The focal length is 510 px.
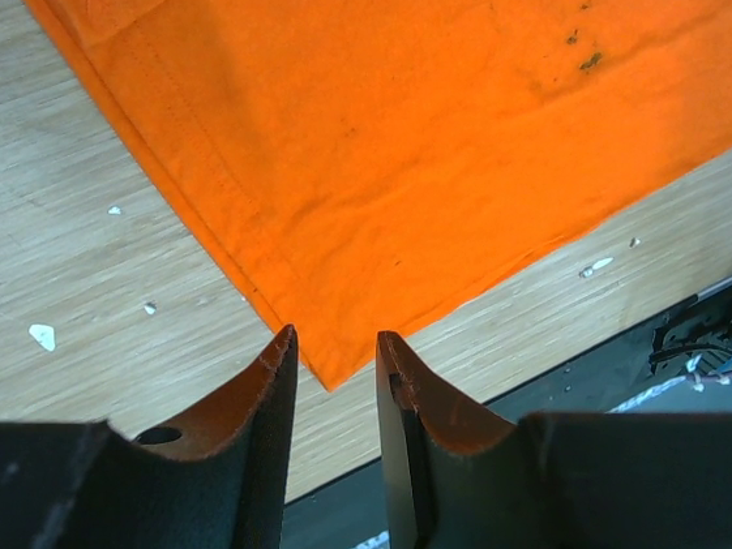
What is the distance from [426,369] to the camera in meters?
0.107

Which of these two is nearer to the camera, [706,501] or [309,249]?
[706,501]

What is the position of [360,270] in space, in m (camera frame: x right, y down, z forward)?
(-0.003, -0.002, 0.278)

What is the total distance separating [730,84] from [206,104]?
306mm

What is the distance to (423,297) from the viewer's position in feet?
1.018

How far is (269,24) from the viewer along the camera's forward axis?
0.190m

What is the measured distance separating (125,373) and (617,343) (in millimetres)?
382

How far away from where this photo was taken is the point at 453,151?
25.7 cm

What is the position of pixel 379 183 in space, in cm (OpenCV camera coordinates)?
(0.6, -4.5, 25.0)

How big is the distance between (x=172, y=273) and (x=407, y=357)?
15.6 cm

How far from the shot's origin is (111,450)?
0.035 meters

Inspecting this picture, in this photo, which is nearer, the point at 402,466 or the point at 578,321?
the point at 402,466

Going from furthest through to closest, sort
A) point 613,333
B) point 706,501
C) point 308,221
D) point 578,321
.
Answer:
point 613,333, point 578,321, point 308,221, point 706,501

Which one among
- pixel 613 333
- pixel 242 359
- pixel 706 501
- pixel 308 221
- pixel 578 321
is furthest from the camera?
pixel 613 333

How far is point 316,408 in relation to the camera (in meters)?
0.333

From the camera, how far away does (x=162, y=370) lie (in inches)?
10.41

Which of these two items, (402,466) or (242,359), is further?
(242,359)

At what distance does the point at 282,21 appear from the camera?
19.1 centimetres

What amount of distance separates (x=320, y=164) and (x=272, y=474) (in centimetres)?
16.8

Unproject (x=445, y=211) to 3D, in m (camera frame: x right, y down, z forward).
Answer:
(0.043, -0.034, 0.278)

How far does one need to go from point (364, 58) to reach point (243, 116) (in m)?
0.056

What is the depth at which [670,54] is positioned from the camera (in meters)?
0.277

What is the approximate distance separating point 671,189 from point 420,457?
1.174 feet
